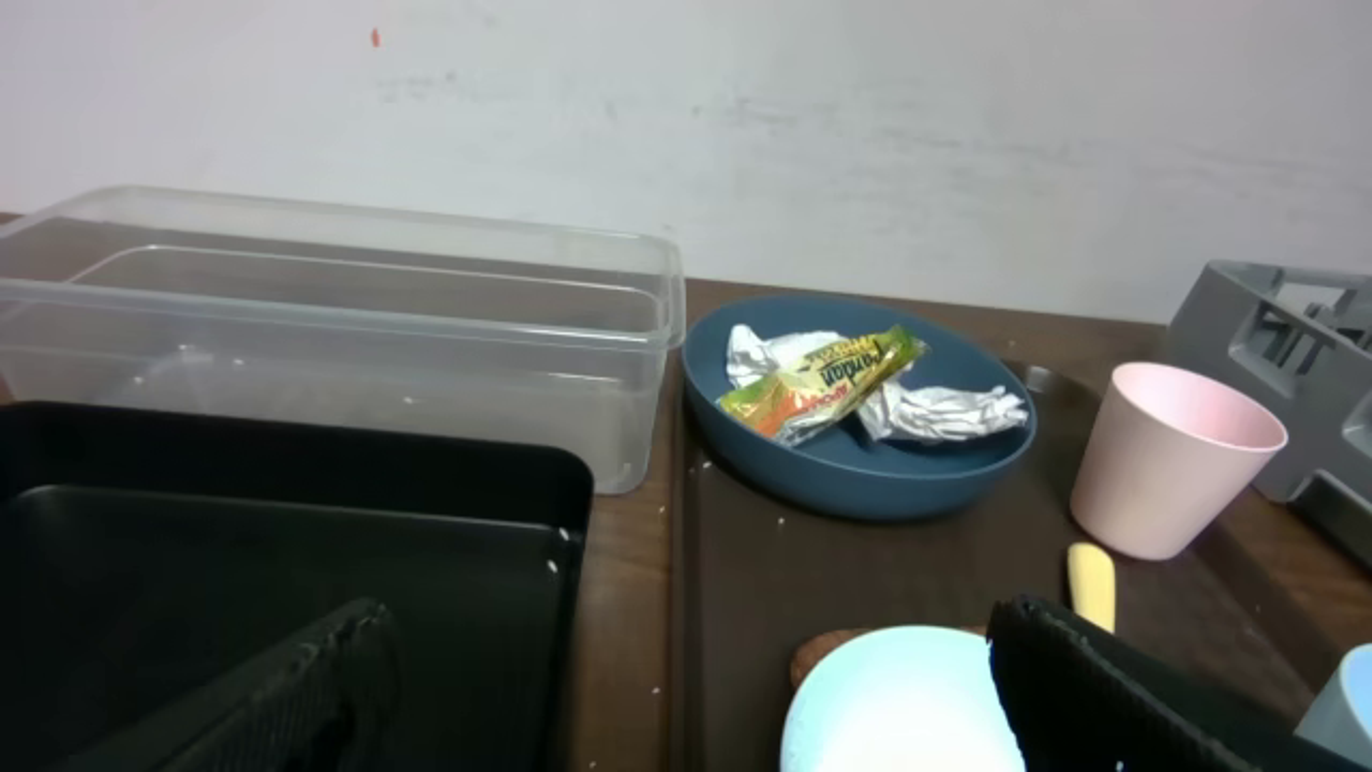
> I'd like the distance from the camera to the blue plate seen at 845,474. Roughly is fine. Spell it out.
three hundred thirty-seven millimetres
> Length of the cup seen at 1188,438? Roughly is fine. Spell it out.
ninety-nine millimetres
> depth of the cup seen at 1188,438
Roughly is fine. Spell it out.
three hundred fifteen millimetres
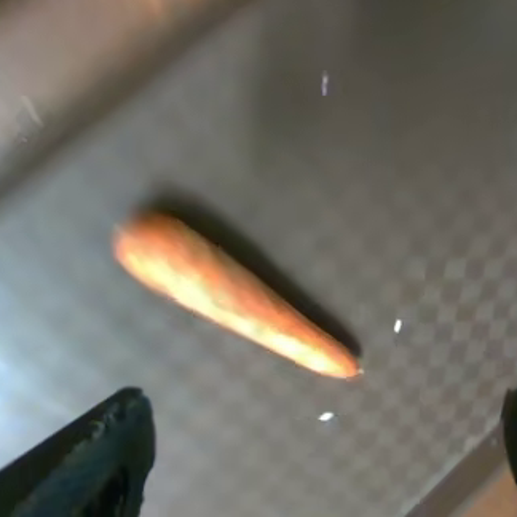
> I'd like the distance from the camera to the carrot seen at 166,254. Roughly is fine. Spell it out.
two hundred one millimetres
